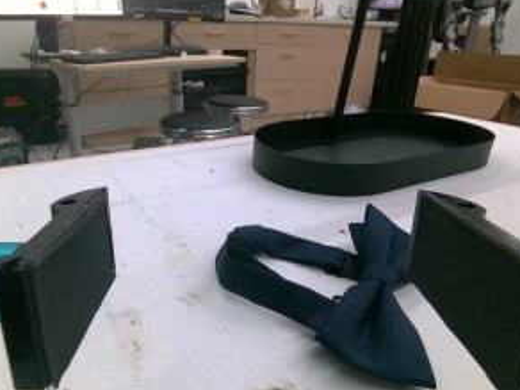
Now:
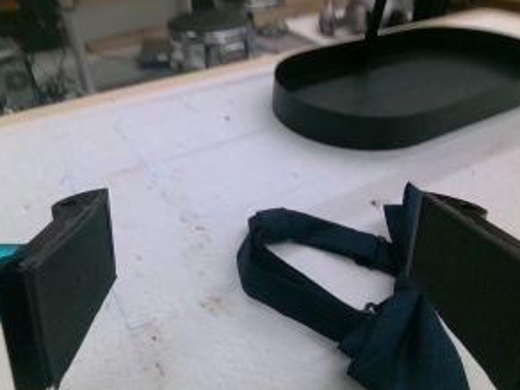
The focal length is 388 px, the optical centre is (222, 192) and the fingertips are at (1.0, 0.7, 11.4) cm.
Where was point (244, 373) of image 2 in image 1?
[218, 350]
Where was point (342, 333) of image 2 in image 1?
[310, 313]
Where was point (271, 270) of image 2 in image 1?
[245, 261]
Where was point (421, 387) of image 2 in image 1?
[383, 355]
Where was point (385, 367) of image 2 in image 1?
[349, 336]
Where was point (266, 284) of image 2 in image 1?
[241, 275]
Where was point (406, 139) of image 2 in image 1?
[372, 188]
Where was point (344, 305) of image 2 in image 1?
[313, 292]
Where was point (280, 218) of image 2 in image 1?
[256, 233]
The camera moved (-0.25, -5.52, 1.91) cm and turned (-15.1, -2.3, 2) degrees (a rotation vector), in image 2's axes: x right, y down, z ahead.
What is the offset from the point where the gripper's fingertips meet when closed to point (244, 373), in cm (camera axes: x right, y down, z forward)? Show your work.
Match in image 1: (218, 350)
Lens distortion: small
With the camera's turn undone = (218, 350) rotated by (15.1, 2.3, -2) degrees = (237, 240)
Parallax in y = 240 − 373 = -133 px
Pixels from centre = 240 − 192 = 48 px
Depth = (focal length × move down − pixels from centre × move ahead) / parallax = (388 × (-5.52) − 48 × 1.91) / (-133) = (-2141.76 − 91.68) / (-133) = -2233.44 / (-133) = 16.8 cm
Right of the camera = (x − centre x) × depth / focal length = (244 − 222) × 16.8 / 388 = 1.0 cm
Down from the camera = (y − centre y) × depth / focal length = (373 − 192) × 16.8 / 388 = 7.8 cm
Offset = (right, down, depth) − fingertips = (1.0, 7.8, 16.8) − (1.0, 0.7, 11.4) = (0.0, 7.1, 5.4) cm
Between the fingers? no
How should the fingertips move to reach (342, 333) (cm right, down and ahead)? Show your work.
Match in image 1: (310, 313)
Lens distortion: small
With the camera's turn undone = (310, 313) rotated by (15.1, 2.3, -2) degrees = (325, 204)
Parallax in y = 204 − 333 = -129 px
Pixels from centre = 204 − 192 = 12 px
Depth = (focal length × move down − pixels from centre × move ahead) / parallax = (388 × (-5.52) − 12 × 1.91) / (-129) = (-2141.76 − 22.92) / (-129) = -2164.68 / (-129) = 16.8 cm
Right of the camera = (x − centre x) × depth / focal length = (342 − 222) × 16.8 / 388 = 5.2 cm
Down from the camera = (y − centre y) × depth / focal length = (333 − 192) × 16.8 / 388 = 6.1 cm
Offset = (right, down, depth) − fingertips = (5.2, 6.1, 16.8) − (1.0, 0.7, 11.4) = (4.2, 5.4, 5.4) cm
Between the fingers? no
